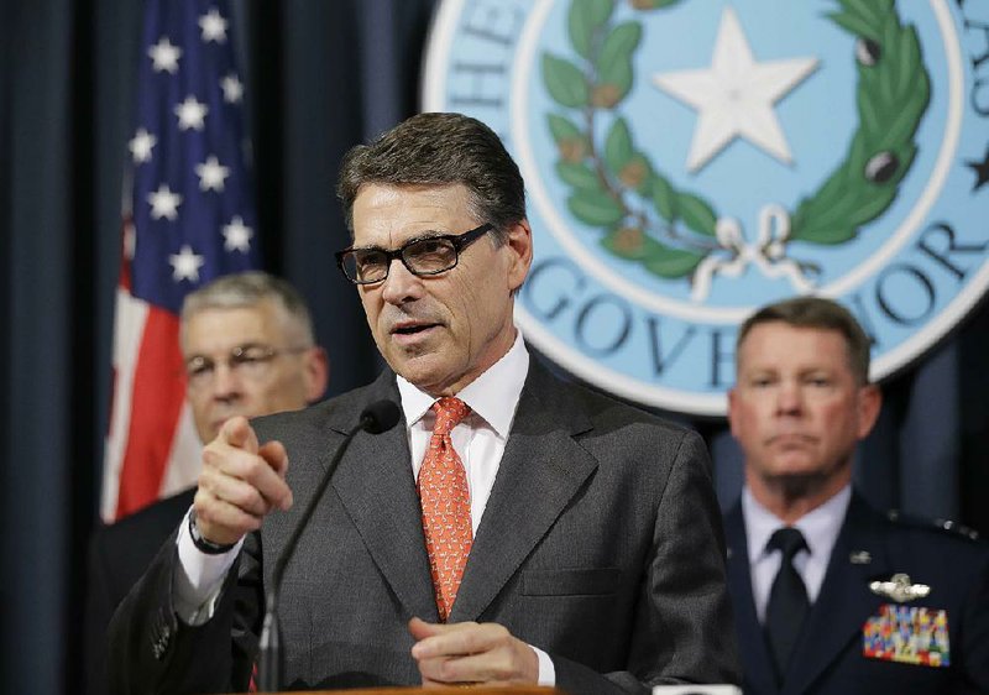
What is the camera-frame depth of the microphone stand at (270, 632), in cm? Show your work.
Edge pixels: (385, 398), (257, 692)
Physical size across the line of sight ≈ 40.2 cm
Apparent size = √((385 - 257)² + (692 - 398)²) = 321 px
Focal length ≈ 1550 px
Distance = focal length × physical size / apparent size = 1550 × 40.2 / 321 = 194.1 cm
